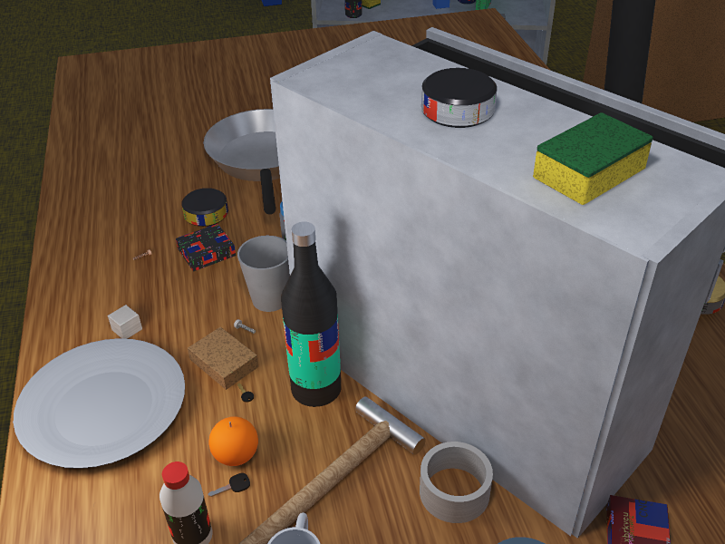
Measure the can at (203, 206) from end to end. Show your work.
True span ≈ 8.2 cm
Endpoints: (183, 210), (227, 203)
Apparent span = √((227 − 183)² + (210 − 203)²) = 45 px
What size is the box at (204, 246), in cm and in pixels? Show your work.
True span ≈ 8.7 cm
Endpoints: (182, 255), (228, 238)
Apparent span = √((228 − 182)² + (255 − 238)²) = 49 px
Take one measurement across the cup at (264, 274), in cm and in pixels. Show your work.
True span ≈ 12.5 cm
Endpoints: (260, 236), (268, 311)
Apparent span = √((268 − 260)² + (311 − 236)²) = 75 px
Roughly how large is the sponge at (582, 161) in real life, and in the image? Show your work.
True span ≈ 11.1 cm
Endpoints: (545, 184), (637, 129)
Apparent span = √((637 − 545)² + (184 − 129)²) = 107 px
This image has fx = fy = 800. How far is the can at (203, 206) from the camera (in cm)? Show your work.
Depth = focal length × true span ÷ apparent span = 800 × 8.2 ÷ 45 = 145.8 cm
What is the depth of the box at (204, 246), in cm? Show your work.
Depth = focal length × true span ÷ apparent span = 800 × 8.7 ÷ 49 = 142.0 cm
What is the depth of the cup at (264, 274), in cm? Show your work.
Depth = focal length × true span ÷ apparent span = 800 × 12.5 ÷ 75 = 133.3 cm
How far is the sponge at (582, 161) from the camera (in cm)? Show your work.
Depth = focal length × true span ÷ apparent span = 800 × 11.1 ÷ 107 = 83.0 cm
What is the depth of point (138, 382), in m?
1.22
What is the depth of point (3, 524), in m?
1.04
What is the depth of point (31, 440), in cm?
111.8
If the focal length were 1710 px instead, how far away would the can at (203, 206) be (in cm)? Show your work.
Depth = focal length × true span ÷ apparent span = 1710 × 8.2 ÷ 45 = 311.6 cm
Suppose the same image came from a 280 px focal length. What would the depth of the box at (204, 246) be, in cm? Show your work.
Depth = focal length × true span ÷ apparent span = 280 × 8.7 ÷ 49 = 49.7 cm
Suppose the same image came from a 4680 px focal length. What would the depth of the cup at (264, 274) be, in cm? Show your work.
Depth = focal length × true span ÷ apparent span = 4680 × 12.5 ÷ 75 = 780.0 cm
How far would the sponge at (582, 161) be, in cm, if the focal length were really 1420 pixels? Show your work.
Depth = focal length × true span ÷ apparent span = 1420 × 11.1 ÷ 107 = 147.3 cm
